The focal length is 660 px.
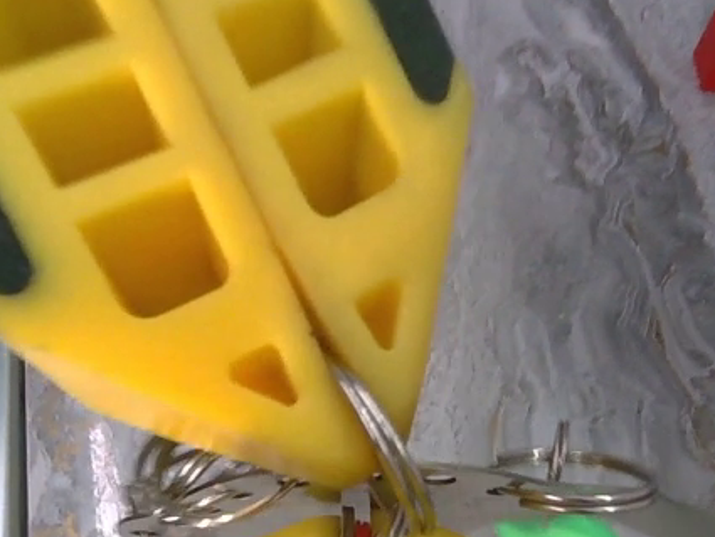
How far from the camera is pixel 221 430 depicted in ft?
0.196

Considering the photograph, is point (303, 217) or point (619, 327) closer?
point (303, 217)

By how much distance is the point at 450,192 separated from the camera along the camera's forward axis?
0.066m

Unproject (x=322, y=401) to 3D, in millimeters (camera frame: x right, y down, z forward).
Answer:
(-3, 12, 60)

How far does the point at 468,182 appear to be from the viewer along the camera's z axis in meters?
0.318

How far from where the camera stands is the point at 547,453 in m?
0.245

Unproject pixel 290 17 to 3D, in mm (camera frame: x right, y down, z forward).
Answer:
(-7, -24, 65)

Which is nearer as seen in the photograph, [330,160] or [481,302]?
[330,160]

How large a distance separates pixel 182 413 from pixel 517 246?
25.6 centimetres

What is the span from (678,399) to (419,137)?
0.236 meters

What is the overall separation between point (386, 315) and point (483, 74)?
31.7 cm

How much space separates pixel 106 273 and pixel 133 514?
0.666 feet

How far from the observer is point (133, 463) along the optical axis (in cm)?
24.8

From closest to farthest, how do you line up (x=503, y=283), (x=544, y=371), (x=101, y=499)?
(x=101, y=499)
(x=544, y=371)
(x=503, y=283)

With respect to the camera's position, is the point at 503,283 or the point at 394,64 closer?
the point at 394,64

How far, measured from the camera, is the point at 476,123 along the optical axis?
0.338 m

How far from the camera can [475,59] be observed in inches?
14.28

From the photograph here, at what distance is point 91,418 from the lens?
26.0cm

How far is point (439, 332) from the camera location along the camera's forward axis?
276mm

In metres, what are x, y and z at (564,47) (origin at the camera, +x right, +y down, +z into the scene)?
(0.113, -0.120, 0.366)

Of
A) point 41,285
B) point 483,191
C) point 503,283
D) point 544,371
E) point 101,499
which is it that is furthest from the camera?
point 483,191

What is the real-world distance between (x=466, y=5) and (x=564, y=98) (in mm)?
88
